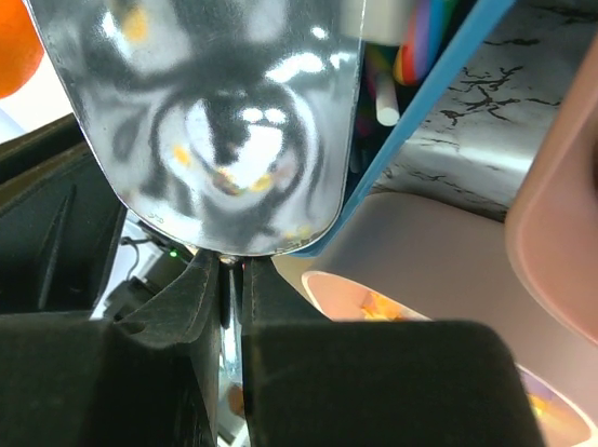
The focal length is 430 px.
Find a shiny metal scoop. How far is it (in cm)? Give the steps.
Location: (204, 61)
Edges: (67, 92), (355, 92)
Size in the image = 355 − 67 = 288 px
Real size ≈ 5.6 cm
Depth = focal length × real size ÷ size in the image = 430 × 5.6 ÷ 288 = 8.4 cm
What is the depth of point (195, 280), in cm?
10.4
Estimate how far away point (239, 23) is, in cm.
7.3
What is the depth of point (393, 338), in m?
0.034
